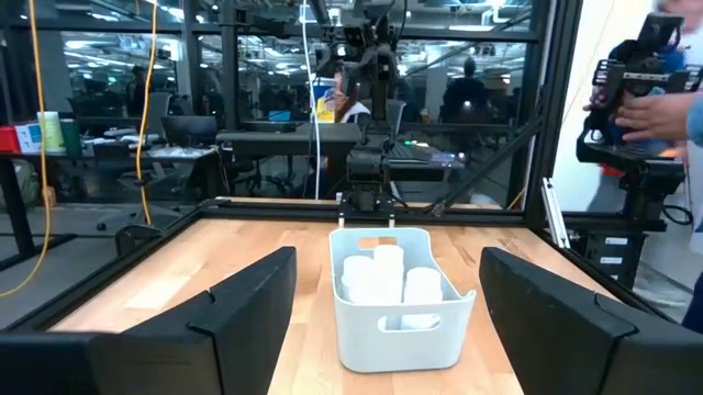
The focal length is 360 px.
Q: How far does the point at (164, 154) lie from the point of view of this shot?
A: roughly 201.3 centimeters
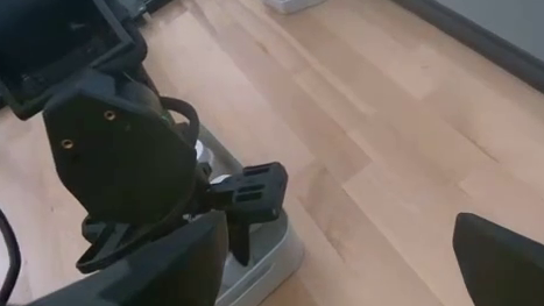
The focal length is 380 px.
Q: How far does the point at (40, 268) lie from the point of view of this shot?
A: roughly 49.9 centimeters
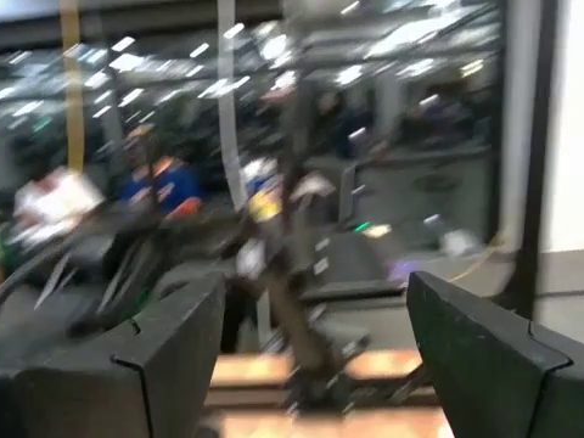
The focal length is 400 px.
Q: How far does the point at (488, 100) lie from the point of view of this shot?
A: roughly 343.0 centimeters
